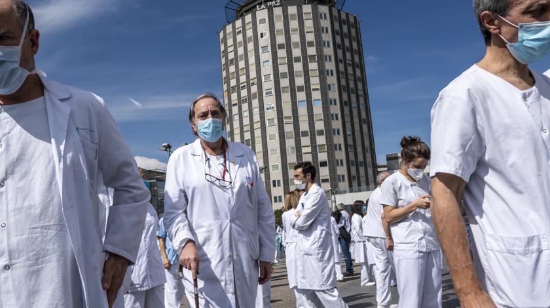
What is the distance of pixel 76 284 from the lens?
2.41 m

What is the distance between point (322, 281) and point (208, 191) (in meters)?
3.86

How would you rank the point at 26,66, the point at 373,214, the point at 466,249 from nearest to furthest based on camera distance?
the point at 466,249 < the point at 26,66 < the point at 373,214

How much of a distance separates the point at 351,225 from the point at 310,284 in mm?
11234

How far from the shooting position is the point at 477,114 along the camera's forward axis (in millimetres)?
2231

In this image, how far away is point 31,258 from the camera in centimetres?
234

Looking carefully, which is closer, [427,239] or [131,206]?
[131,206]

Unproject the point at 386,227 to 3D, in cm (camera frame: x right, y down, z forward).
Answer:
(137, 90, 686)

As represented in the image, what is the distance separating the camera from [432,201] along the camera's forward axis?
89.6 inches

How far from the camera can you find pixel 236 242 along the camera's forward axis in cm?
461

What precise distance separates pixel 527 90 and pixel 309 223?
266 inches

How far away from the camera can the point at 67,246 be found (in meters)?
2.39

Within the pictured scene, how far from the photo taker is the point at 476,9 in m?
2.54

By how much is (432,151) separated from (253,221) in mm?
2730

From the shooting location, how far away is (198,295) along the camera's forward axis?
14.9 ft

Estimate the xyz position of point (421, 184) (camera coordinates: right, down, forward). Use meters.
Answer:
(1.71, 0.36, 6.50)

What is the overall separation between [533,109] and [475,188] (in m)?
0.39

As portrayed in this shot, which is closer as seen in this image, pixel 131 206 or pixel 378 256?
pixel 131 206

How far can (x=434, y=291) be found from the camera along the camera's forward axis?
616cm

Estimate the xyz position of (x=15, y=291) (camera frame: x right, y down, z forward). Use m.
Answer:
(-1.03, 0.55, 2.30)

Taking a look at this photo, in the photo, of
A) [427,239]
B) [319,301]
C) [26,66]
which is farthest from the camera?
[319,301]

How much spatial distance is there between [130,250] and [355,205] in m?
16.1

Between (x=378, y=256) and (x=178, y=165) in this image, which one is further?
(x=378, y=256)
